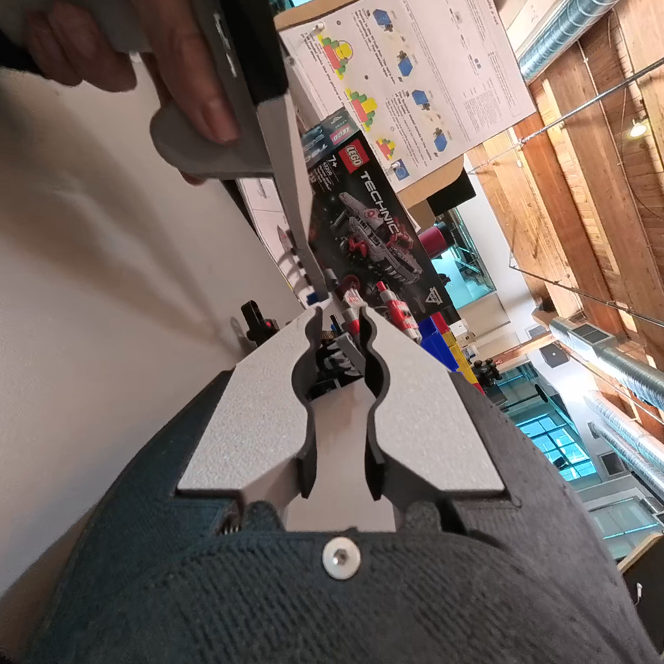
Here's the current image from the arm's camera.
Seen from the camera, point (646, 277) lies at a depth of 3.97 m.
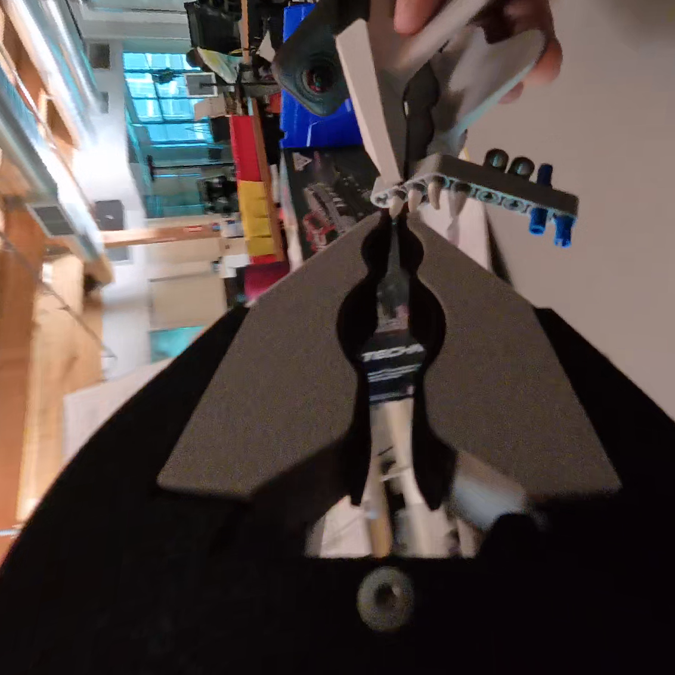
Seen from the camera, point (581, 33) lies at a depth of 0.25 m.
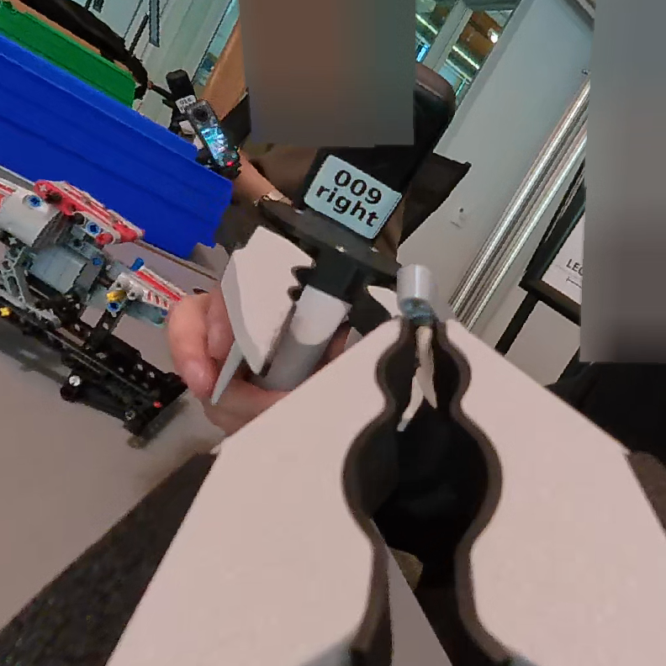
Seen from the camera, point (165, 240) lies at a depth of 0.79 m.
